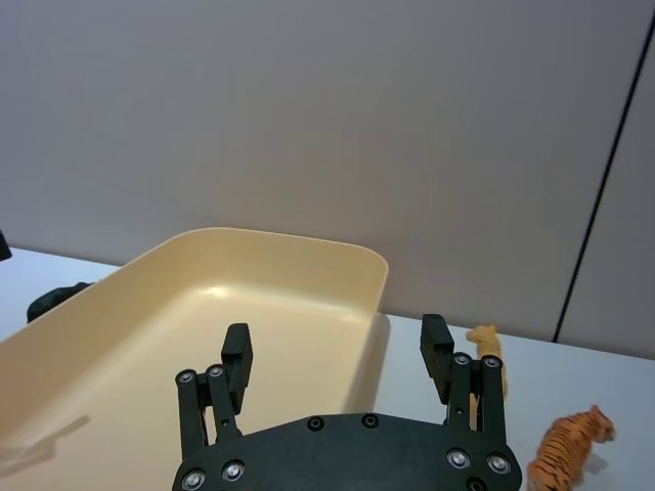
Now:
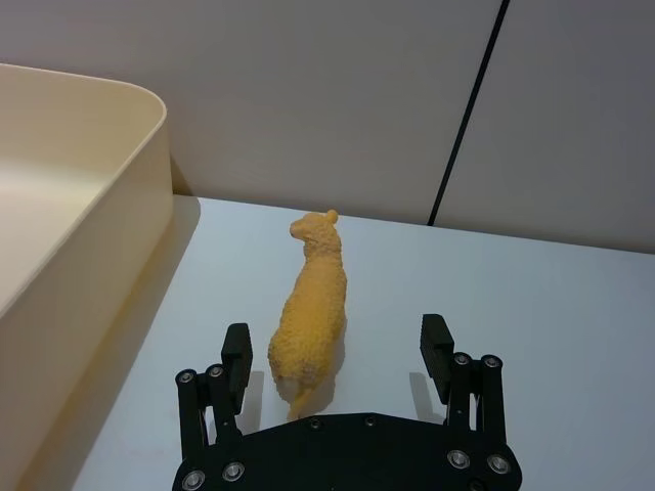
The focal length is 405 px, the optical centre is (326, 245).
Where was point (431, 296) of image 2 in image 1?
[562, 391]
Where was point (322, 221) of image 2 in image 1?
[488, 331]
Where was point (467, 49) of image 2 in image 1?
[573, 229]
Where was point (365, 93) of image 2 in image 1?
[505, 253]
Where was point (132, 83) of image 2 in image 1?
[358, 246]
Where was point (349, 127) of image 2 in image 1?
[494, 273]
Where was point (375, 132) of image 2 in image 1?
[511, 276]
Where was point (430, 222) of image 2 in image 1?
[554, 340]
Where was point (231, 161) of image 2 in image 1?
[411, 292]
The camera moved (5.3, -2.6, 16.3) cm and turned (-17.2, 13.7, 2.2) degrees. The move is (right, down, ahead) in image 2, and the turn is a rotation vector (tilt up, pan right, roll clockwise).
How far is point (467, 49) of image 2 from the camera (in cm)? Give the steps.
In image 1: (573, 229)
Lens distortion: small
Without the rotation = (573, 229) rotated by (17.2, -13.7, -2.2) degrees = (462, 103)
Disparity in y = 103 - 49 = 54 px
Pixels from centre = 103 - 245 = -142 px
Depth = (focal length * move down - pixels from centre * move ahead) / disparity = (405 * (-2.6) - (-142) * 16.3) / 54 = (-1053 - (-2314.6)) / 54 = 1261.6 / 54 = 23.4 cm
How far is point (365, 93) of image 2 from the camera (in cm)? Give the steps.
In image 1: (505, 253)
Lens distortion: small
Without the rotation = (505, 253) rotated by (17.2, -13.7, -2.2) degrees = (401, 127)
Disparity in x = 401 - 365 = 36 px
Pixels from centre = 401 - 326 = 75 px
Depth = (focal length * move right - pixels from centre * move ahead) / disparity = (405 * 5.3 - 75 * 16.3) / 36 = (2146.5 - 1222.5) / 36 = 924 / 36 = 25.7 cm
